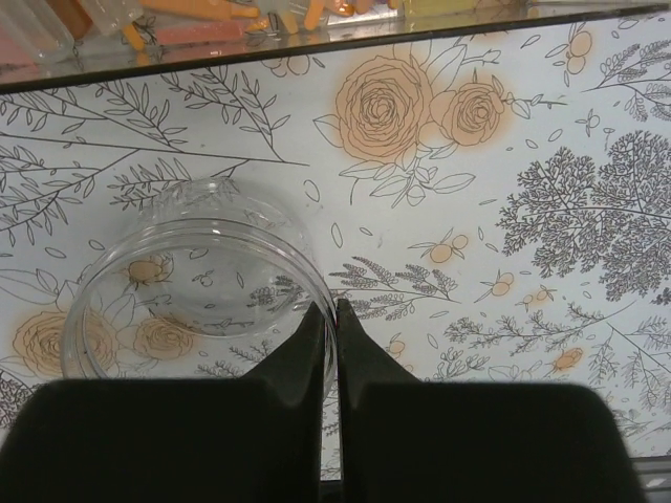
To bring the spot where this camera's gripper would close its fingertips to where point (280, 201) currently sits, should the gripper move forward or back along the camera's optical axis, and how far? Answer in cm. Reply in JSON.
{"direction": "forward", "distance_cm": 2.4}

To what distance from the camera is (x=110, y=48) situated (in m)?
0.132

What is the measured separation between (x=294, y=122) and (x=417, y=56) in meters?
0.054

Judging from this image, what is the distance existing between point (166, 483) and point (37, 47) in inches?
5.93

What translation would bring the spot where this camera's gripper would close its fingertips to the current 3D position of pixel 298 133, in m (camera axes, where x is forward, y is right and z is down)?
(0.013, -0.013, -0.067)

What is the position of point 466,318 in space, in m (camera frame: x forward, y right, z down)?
(0.231, 0.073, 0.035)

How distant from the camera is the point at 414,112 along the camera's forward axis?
0.169 meters

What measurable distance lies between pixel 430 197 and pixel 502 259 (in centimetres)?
6.0

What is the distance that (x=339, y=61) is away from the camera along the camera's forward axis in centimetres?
15.3

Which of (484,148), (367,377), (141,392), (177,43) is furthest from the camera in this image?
(484,148)

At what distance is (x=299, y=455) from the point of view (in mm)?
55

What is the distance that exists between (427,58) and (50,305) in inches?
7.26

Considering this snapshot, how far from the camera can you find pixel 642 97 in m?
0.189

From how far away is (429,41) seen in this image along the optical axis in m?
0.157

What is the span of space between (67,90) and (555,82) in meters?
0.190

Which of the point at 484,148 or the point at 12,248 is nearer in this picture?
the point at 12,248

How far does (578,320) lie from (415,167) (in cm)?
15.9

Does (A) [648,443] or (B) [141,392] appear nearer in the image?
(B) [141,392]

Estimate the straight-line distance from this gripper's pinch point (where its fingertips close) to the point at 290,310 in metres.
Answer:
0.056

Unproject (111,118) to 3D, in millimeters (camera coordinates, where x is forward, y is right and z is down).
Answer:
(144, -79, -49)

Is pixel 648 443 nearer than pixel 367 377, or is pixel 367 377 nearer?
pixel 367 377

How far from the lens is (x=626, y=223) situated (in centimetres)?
22.5

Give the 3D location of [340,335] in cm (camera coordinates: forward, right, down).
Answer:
(10.7, 0.1, 2.1)

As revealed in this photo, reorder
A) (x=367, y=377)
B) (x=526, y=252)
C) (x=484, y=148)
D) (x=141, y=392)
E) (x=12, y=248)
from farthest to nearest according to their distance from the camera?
(x=526, y=252)
(x=484, y=148)
(x=12, y=248)
(x=367, y=377)
(x=141, y=392)

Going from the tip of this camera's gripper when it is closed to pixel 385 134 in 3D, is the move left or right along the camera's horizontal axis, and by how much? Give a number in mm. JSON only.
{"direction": "right", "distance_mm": 22}

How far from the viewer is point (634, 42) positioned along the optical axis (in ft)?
0.576

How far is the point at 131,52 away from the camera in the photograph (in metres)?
0.135
